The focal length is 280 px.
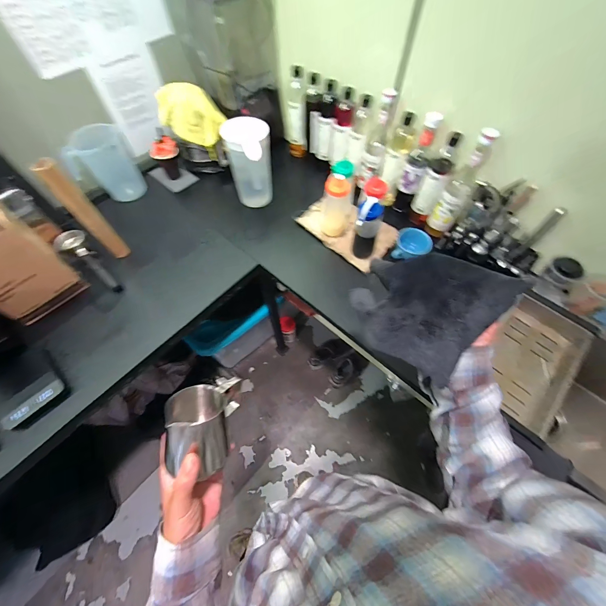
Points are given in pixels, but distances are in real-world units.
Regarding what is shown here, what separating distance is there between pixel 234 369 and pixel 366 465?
0.871m

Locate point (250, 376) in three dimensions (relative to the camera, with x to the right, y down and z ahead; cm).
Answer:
(-30.4, 42.9, 162.0)

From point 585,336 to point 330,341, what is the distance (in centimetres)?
102.2

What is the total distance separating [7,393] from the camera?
0.676 m

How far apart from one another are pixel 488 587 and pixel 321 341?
4.947 ft

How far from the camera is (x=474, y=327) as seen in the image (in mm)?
356

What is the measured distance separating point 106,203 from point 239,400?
1115 mm

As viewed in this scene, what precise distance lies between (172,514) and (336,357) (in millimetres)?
1290

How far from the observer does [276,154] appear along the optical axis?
1182 millimetres

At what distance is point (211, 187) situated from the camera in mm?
1042

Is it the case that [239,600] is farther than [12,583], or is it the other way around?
[12,583]

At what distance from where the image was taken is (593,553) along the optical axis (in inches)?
7.43

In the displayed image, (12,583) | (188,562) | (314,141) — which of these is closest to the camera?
(188,562)

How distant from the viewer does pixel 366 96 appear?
79.1cm

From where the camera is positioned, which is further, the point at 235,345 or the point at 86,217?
the point at 235,345

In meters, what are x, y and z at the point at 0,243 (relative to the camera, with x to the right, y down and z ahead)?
(-0.671, -0.131, 0.618)

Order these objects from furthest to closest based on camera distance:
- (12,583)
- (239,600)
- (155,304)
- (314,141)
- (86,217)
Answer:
(12,583) > (314,141) > (155,304) > (86,217) > (239,600)

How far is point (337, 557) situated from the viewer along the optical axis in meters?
0.266

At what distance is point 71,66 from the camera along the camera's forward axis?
793mm

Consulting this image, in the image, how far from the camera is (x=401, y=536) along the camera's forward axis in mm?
245

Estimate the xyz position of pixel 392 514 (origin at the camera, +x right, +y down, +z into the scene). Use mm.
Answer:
(89, 210, 278)

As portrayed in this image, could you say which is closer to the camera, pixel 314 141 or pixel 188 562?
pixel 188 562

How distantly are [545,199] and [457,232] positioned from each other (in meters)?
0.194
